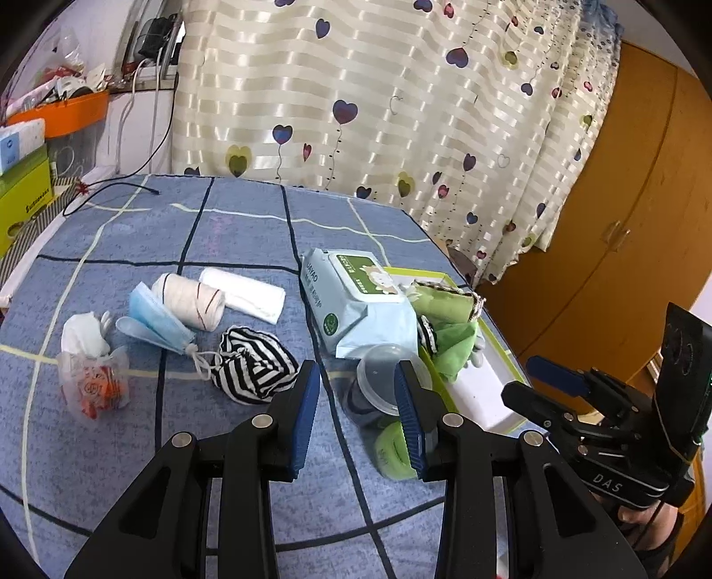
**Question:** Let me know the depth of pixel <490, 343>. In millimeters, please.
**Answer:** 386 mm

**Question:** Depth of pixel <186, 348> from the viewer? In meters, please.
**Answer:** 0.205 m

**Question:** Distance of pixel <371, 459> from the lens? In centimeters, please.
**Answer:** 22.3 cm

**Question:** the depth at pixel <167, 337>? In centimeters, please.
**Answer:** 19.9 cm

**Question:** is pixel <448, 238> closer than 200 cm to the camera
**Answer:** yep

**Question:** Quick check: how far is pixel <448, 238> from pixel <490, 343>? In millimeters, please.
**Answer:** 726 mm

